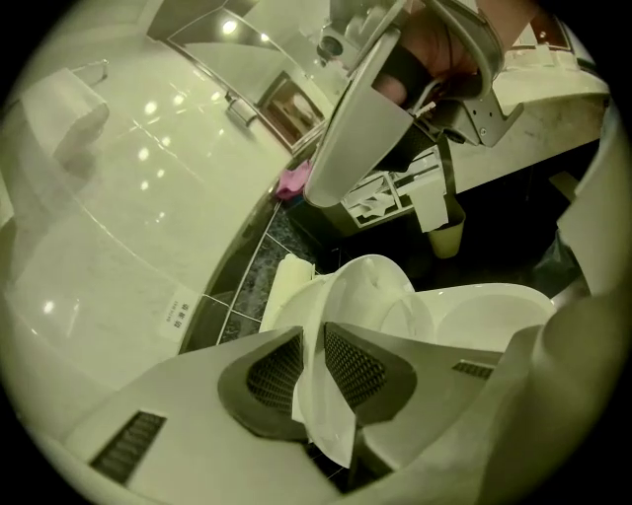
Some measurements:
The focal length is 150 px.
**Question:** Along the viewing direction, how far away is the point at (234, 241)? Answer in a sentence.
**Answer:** It's about 337 mm away.

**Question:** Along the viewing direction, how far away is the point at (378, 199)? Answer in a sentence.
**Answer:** It's about 413 mm away.

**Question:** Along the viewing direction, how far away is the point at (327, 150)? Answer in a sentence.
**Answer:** It's about 71 mm away.

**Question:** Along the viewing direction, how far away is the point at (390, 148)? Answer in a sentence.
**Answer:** It's about 64 mm away.

